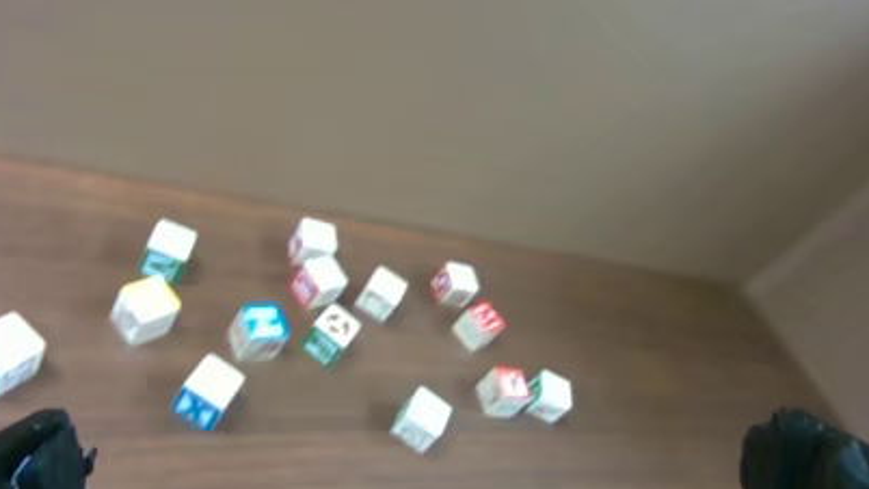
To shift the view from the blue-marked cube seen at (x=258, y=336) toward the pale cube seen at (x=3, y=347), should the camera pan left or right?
Left
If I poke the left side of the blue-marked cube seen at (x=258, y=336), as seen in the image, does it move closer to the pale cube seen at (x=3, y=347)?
No
